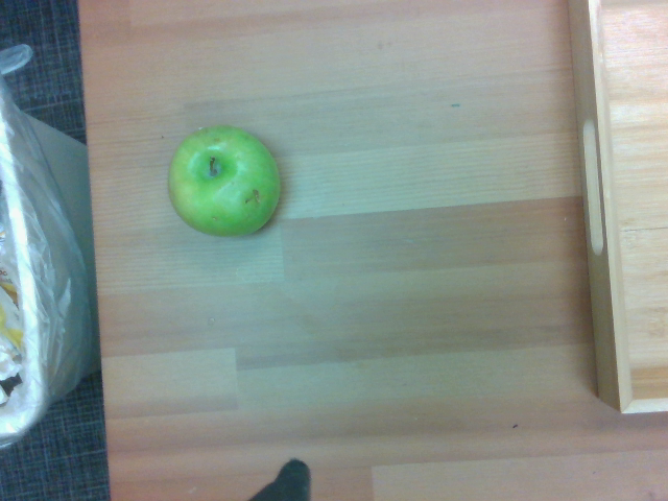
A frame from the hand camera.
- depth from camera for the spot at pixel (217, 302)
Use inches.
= 17
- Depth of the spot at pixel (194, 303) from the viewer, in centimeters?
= 42
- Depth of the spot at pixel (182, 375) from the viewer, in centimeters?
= 42
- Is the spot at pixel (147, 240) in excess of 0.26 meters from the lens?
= Yes
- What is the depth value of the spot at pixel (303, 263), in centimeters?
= 42
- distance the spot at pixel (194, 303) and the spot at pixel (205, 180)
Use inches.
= 4
